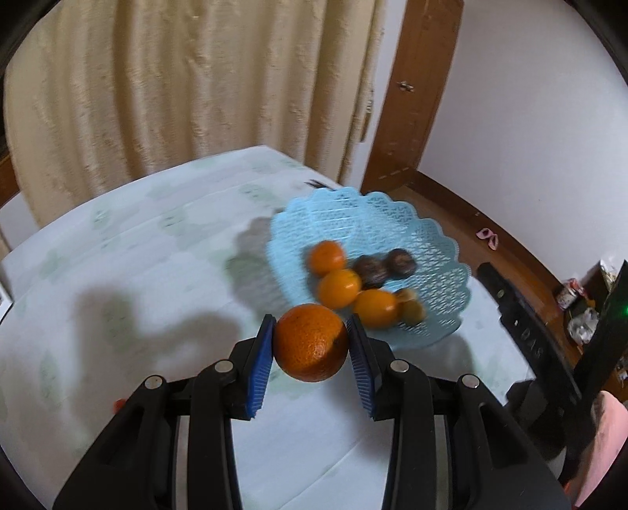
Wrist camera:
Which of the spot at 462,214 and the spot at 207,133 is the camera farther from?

spot at 462,214

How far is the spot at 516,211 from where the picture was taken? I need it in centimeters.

158.9

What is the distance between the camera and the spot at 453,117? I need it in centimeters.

165.4

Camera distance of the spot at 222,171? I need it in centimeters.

40.3

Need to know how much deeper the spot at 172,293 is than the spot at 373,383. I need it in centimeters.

15.2

